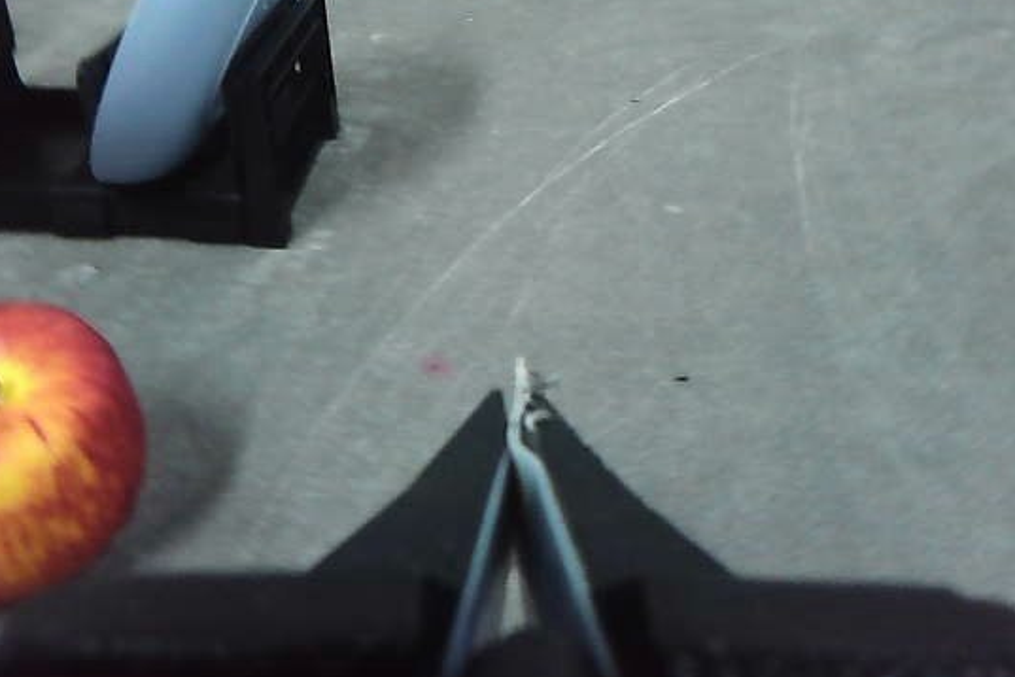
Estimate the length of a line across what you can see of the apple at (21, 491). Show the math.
Real span ≈ 7.5 cm
Opposite edges: (21, 301), (21, 596)
Span in pixels = 596 - 301 = 295 px
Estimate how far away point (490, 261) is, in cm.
36.5
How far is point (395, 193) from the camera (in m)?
0.411
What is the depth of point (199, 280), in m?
0.349
